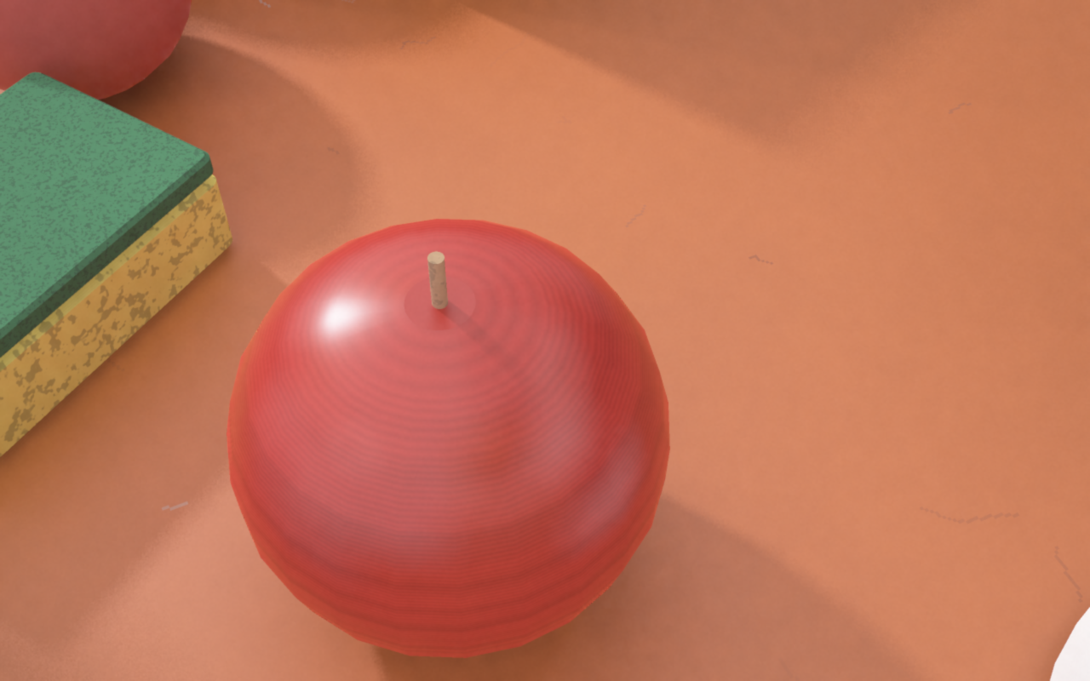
Input: in the picture how much farther away point x=689, y=99 is than point x=404, y=252
[A] 51 cm [B] 99 cm [C] 26 cm [D] 13 cm
Output: D
Input: in the picture how much farther away point x=484, y=664 is than point x=372, y=531
[A] 5 cm [B] 3 cm
Output: A
Input: Need depth of point x=12, y=342 from the camera.
[A] 14 cm [B] 24 cm [C] 39 cm [D] 9 cm
Output: B
Input: What's the distance from my viewpoint to point x=452, y=348?
[A] 18 cm [B] 36 cm
Output: A
